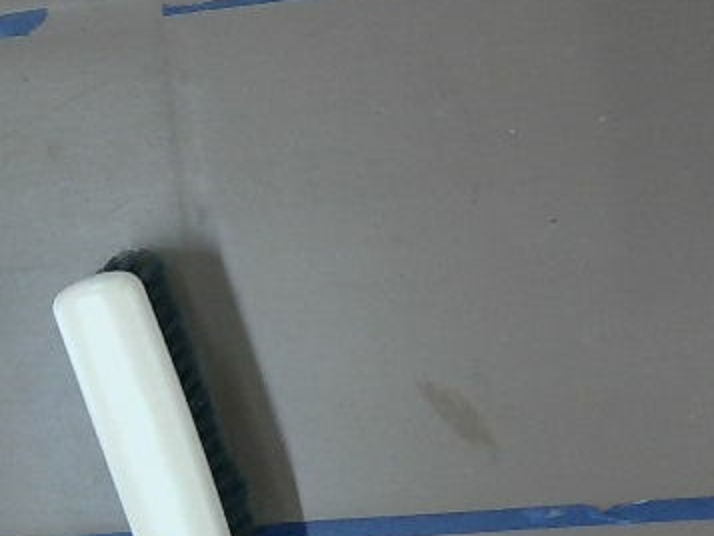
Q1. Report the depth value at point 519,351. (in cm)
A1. About 40 cm.

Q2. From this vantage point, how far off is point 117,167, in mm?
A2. About 407 mm.

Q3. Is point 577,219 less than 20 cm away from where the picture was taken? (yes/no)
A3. No.

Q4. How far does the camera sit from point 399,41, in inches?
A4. About 15 in.

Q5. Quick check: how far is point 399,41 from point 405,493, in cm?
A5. About 20 cm.

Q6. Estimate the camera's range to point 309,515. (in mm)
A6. About 417 mm.

